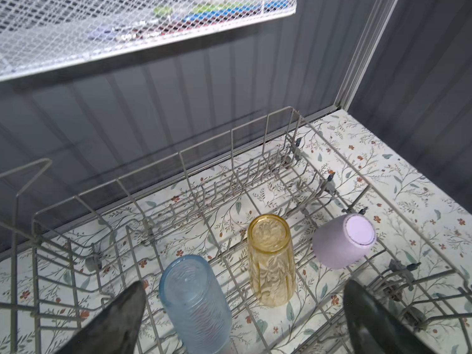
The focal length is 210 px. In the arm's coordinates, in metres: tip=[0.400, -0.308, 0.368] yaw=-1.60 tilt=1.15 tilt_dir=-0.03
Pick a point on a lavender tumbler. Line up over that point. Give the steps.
Lavender tumbler: at (345, 237)
Going straight down, the gripper lands at: (241, 337)
Offset right in the image ≈ 0.157 m
Offset up in the image ≈ 0.109 m
Image right, in the arm's axes = (cos(yaw), sin(yaw)) = (cos(-1.60), sin(-1.60)) = (-0.029, -1.000)
Image up, in the arm's axes = (-sin(yaw), cos(yaw)) = (1.000, -0.029)
Move = offset right · image right + offset up · image up = 0.157 · (-0.029, -1.000) + 0.109 · (1.000, -0.029) = (0.104, -0.160) m
Goal = tip + move = (0.400, -0.308) + (0.104, -0.160) = (0.504, -0.468) m
Length of the move = √(0.104² + (-0.160)²) = 0.191 m
Already lined up (within 0.02 m)? 0.191 ≥ 0.02, so no
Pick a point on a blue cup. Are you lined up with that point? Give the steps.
Blue cup: at (192, 296)
Going straight down, the gripper lands at: (241, 337)
Offset right in the image ≈ -0.058 m
Offset up in the image ≈ 0.027 m
Image right, in the arm's axes = (cos(yaw), sin(yaw)) = (cos(-1.60), sin(-1.60)) = (-0.029, -1.000)
Image up, in the arm's axes = (-sin(yaw), cos(yaw)) = (1.000, -0.029)
Move = offset right · image right + offset up · image up = -0.058 · (-0.029, -1.000) + 0.027 · (1.000, -0.029) = (0.029, 0.057) m
Goal = tip + move = (0.400, -0.308) + (0.029, 0.057) = (0.429, -0.251) m
Length of the move = √(0.029² + 0.057²) = 0.064 m
Lined up (within 0.02 m)? 0.064 ≥ 0.02, so no
